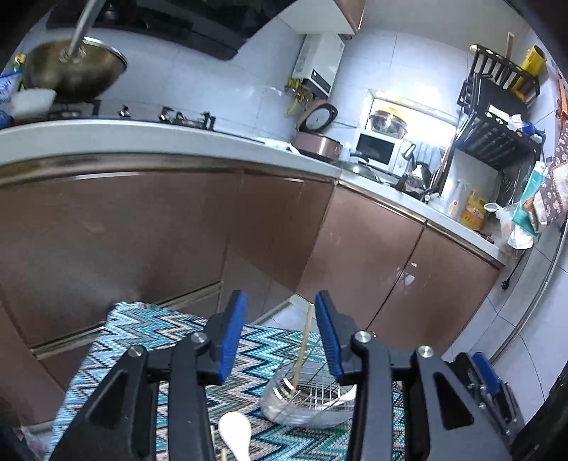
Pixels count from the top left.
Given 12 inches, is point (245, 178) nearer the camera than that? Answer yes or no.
No.
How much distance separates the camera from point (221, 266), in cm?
58 centimetres.
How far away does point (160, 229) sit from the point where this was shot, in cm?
The camera is 37 centimetres from point (160, 229).
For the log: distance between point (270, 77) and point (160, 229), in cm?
I get 115 centimetres.
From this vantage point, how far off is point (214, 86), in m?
It's 0.81 metres away.
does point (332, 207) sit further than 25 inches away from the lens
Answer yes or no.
Yes.
